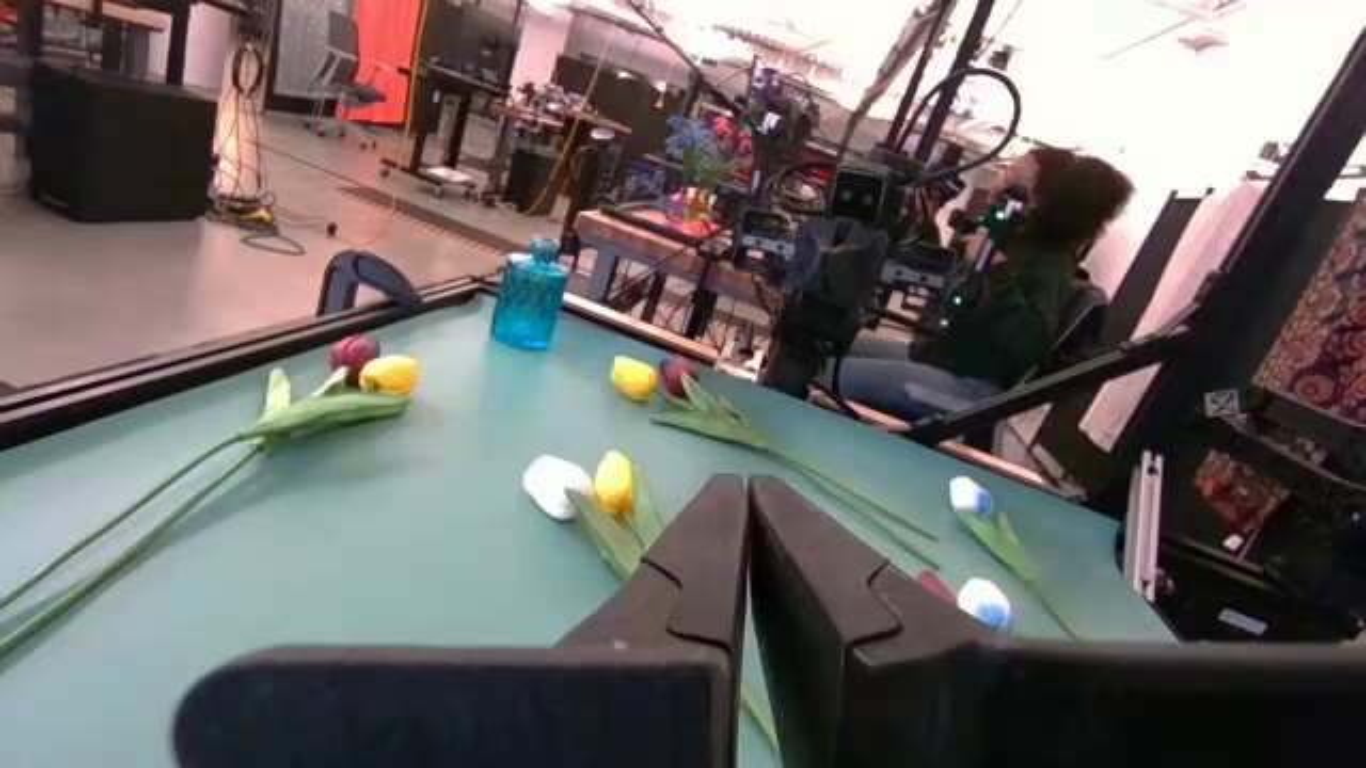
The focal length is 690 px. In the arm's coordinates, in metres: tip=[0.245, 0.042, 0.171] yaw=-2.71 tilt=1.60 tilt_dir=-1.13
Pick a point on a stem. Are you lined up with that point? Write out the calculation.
Stem: pixel (77, 547)
Going straight down, the gripper lands: below the image
Error right in the image ≈ -0.225 m
Error up in the image ≈ 0.153 m
Image right, in the arm's axes = (cos(yaw), sin(yaw)) = (cos(-2.71), sin(-2.71)) = (-0.908, -0.418)
Image up, in the arm's axes = (-sin(yaw), cos(yaw)) = (0.418, -0.908)
Move = error right × image right + error up × image up = -0.225 × (-0.908, -0.418) + 0.153 × (0.418, -0.908) = (0.268, -0.045) m
New position = tip + move = (0.245, 0.042) + (0.268, -0.045) = (0.513, -0.003) m
Distance to move = √(0.268² + (-0.045)²) = 0.272 m
Lined up (within 0.02 m)? 0.272 ≥ 0.02, so no
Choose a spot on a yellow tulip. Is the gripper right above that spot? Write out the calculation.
Yellow tulip: pixel (391, 372)
Going straight down, the gripper lands: below the image
Error right in the image ≈ -0.183 m
Error up in the image ≈ 0.361 m
Image right, in the arm's axes = (cos(yaw), sin(yaw)) = (cos(-2.71), sin(-2.71)) = (-0.908, -0.418)
Image up, in the arm's axes = (-sin(yaw), cos(yaw)) = (0.418, -0.908)
Move = error right × image right + error up × image up = -0.183 × (-0.908, -0.418) + 0.361 × (0.418, -0.908) = (0.317, -0.251) m
New position = tip + move = (0.245, 0.042) + (0.317, -0.251) = (0.562, -0.209) m
Distance to move = √(0.317² + (-0.251)²) = 0.404 m
Lined up (within 0.02 m)? 0.404 ≥ 0.02, so no
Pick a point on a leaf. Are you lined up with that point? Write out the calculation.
Leaf: pixel (620, 547)
Going straight down, the gripper lands: below the image
Error right in the image ≈ 0.000 m
Error up in the image ≈ 0.259 m
Image right, in the arm's axes = (cos(yaw), sin(yaw)) = (cos(-2.71), sin(-2.71)) = (-0.908, -0.418)
Image up, in the arm's axes = (-sin(yaw), cos(yaw)) = (0.418, -0.908)
Move = error right × image right + error up × image up = 0.000 × (-0.908, -0.418) + 0.259 × (0.418, -0.908) = (0.108, -0.235) m
New position = tip + move = (0.245, 0.042) + (0.108, -0.235) = (0.353, -0.193) m
Distance to move = √(0.108² + (-0.235)²) = 0.259 m
Lined up (within 0.02 m)? 0.259 ≥ 0.02, so no
